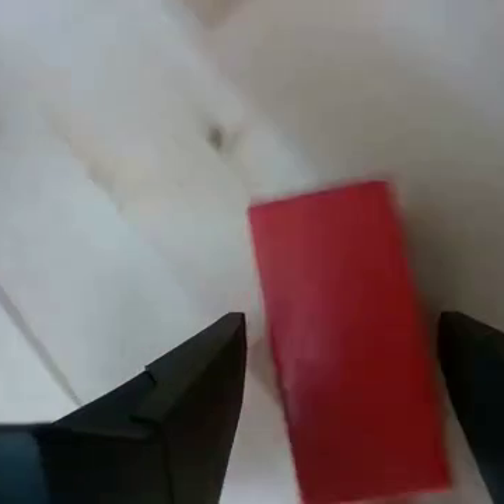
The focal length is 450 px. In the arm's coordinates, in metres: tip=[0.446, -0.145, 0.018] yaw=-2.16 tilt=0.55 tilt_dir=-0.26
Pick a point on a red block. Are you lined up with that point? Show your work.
Red block: at (346, 336)
Where the gripper would land: (341, 335)
Gap right in the picture: about 0.004 m
Gap up in the picture: about 0.000 m
Picture right, in the arm's axes = (cos(yaw), sin(yaw)) = (cos(-2.16), sin(-2.16)) = (-0.556, -0.831)
Picture up, in the arm's axes = (-sin(yaw), cos(yaw)) = (0.831, -0.556)
Move = gap right * picture right + gap up * picture up = 0.004 * (-0.556, -0.831) + 0.000 * (0.831, -0.556) = (-0.002, -0.003) m
Target = tip + move = (0.446, -0.145) + (-0.002, -0.003) = (0.444, -0.148) m
Length of the move = sqrt((-0.002)^2 + (-0.003)^2) = 0.004 m
Lined up (within 0.02 m)? 0.004 < 0.02, so yes
